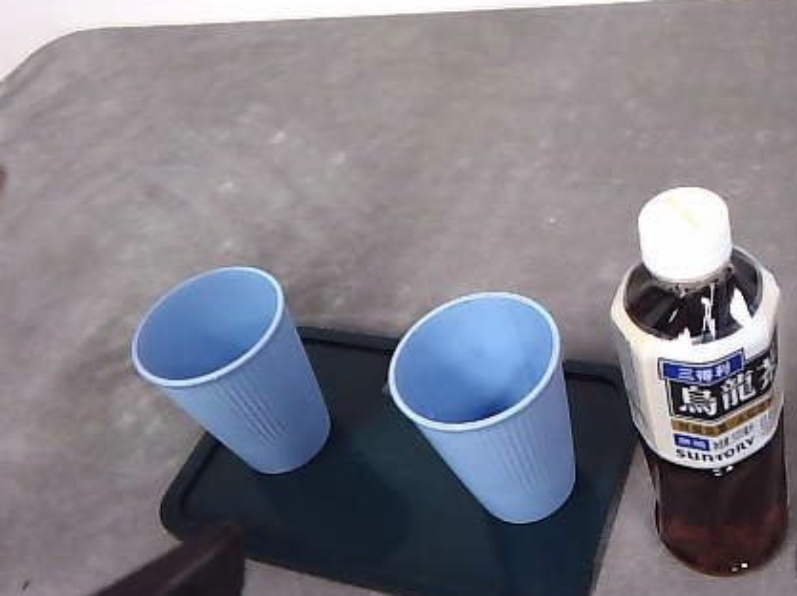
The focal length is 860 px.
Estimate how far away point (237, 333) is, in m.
0.50
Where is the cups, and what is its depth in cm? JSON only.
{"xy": [232, 371], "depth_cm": 43.6}
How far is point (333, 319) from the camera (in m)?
0.59
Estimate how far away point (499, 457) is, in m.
0.40
